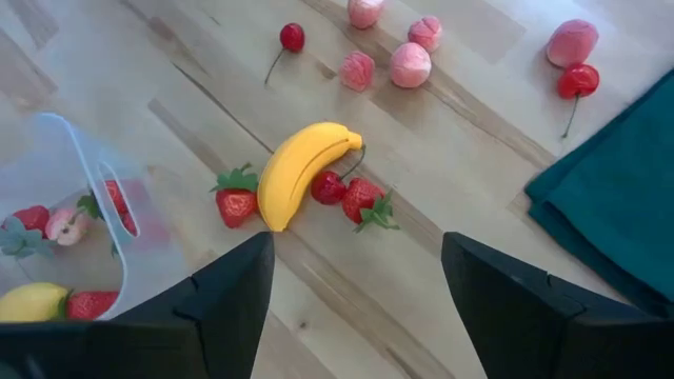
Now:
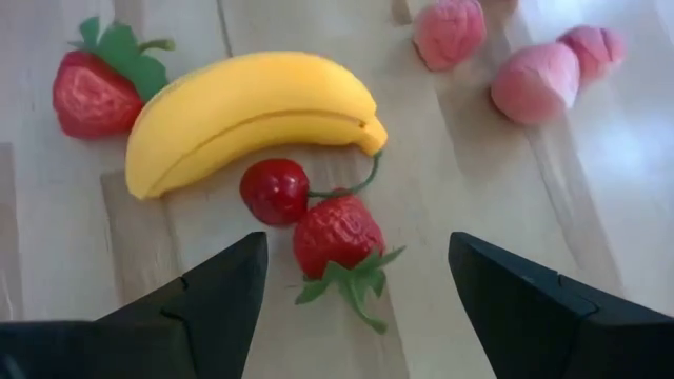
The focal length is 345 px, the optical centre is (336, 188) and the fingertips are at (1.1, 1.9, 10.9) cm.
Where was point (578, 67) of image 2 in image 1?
[422, 48]
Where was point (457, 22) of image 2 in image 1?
[357, 68]
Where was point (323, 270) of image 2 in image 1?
[360, 216]
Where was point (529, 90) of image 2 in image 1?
[406, 75]
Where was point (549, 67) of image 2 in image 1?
[407, 60]
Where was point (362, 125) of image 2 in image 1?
[347, 140]
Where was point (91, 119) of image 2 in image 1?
[243, 212]
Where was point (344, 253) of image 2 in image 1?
[366, 204]
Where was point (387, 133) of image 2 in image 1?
[359, 135]
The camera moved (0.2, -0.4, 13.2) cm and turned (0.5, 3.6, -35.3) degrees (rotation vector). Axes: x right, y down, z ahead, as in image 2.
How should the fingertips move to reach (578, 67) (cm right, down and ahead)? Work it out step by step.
Same point in image 1: (422, 48)
Lens distortion: small
With the camera's turn undone = (422, 48) rotated by (-0.5, -3.6, 35.3) degrees = (463, 121)
Parallax in x = 463 − 578 = -115 px
Pixels from centre = 463 − 336 = 127 px
Depth = (focal length × move right − pixels from centre × move ahead) ÷ parallax = (345 × 0.2 − 127 × 13.2) ÷ (-115) = (69 − 1676.4) ÷ (-115) = -1607.4 ÷ (-115) = 14.0 cm
Right of the camera ≈ 10.0 cm
Down from the camera ≈ -5.0 cm
Offset = (right, down, depth) − fingertips = (10.0, -5.0, 14.0) − (1.1, 1.9, 10.9) = (8.9, -6.9, 3.1) cm
Between the fingers? no
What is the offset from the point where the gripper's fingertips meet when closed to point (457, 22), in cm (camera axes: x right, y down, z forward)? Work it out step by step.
Same point in image 1: (357, 68)
Lens distortion: small
With the camera's turn undone = (357, 68) rotated by (-0.5, -3.6, 35.3) degrees = (400, 100)
Parallax in y = 100 − 22 = 78 px
Pixels from centre = 100 − 188 = -88 px
Depth = (focal length × move down − pixels from centre × move ahead) ÷ parallax = (345 × (-0.4) − (-88) × 13.2) ÷ 78 = (-138 − (-1161.6)) ÷ 78 = 1023.6 ÷ 78 = 13.1 cm
Right of the camera = (x − centre x) × depth ÷ focal length = (457 − 336) × 13.1 ÷ 345 = 4.6 cm
Down from the camera = (y − centre y) × depth ÷ focal length = (22 − 188) × 13.1 ÷ 345 = -6.3 cm
Offset = (right, down, depth) − fingertips = (4.6, -6.3, 13.1) − (1.1, 1.9, 10.9) = (3.5, -8.2, 2.2) cm
Between the fingers? no
